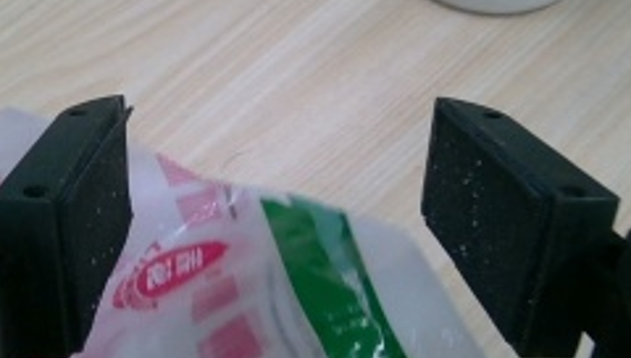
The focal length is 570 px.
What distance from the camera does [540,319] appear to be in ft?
0.267

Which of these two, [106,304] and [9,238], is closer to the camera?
[9,238]

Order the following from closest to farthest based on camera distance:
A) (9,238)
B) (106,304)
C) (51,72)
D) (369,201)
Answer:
(9,238)
(106,304)
(369,201)
(51,72)

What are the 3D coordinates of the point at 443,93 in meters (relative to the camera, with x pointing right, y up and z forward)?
(0.045, 0.031, 0.212)

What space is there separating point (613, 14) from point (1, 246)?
234 millimetres

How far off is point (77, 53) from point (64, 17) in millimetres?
24

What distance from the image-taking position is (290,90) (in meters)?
0.211

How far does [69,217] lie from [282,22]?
0.173 meters

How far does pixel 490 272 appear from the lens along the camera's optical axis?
0.293 ft

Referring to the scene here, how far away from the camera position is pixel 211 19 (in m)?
0.228

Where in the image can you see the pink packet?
[237, 338]

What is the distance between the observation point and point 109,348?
0.421 feet

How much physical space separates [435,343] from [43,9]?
203mm

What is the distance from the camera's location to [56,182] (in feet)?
0.231

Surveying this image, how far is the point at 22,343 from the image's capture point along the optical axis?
73 mm

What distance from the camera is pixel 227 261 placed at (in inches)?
5.34

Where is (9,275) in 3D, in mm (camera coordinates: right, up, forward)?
(-39, -12, 70)

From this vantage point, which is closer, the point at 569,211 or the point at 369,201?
the point at 569,211
